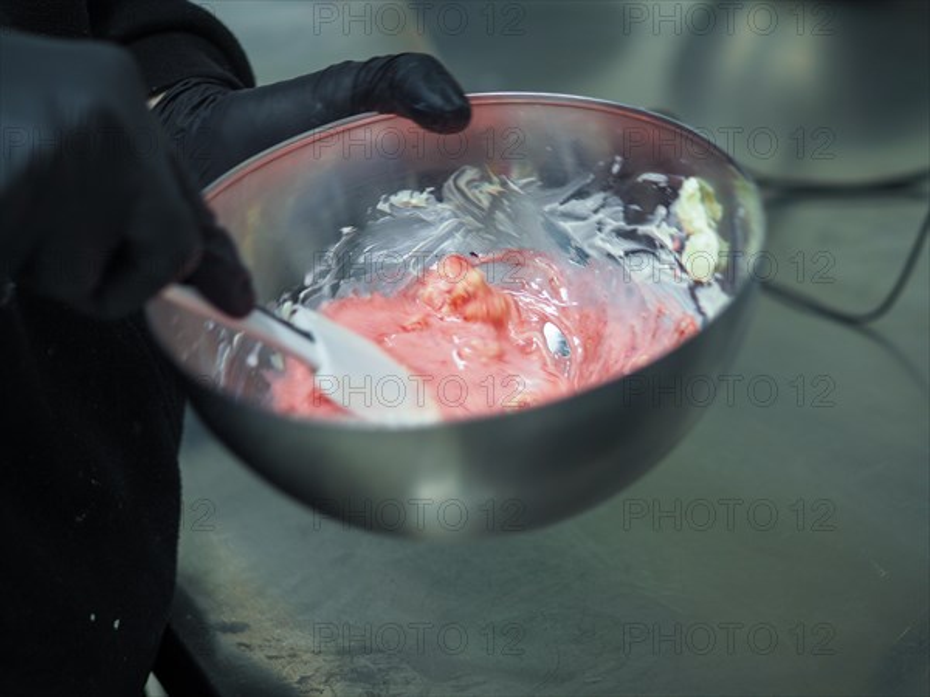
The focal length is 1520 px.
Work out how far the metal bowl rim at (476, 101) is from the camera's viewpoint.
65.3 cm
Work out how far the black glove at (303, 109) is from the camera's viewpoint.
73.1 cm
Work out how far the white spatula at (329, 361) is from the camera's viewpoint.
58.7 cm
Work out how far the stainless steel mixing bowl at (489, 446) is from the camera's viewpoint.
51.8 cm
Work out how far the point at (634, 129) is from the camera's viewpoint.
63.0 cm
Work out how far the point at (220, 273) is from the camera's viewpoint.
54.0 cm
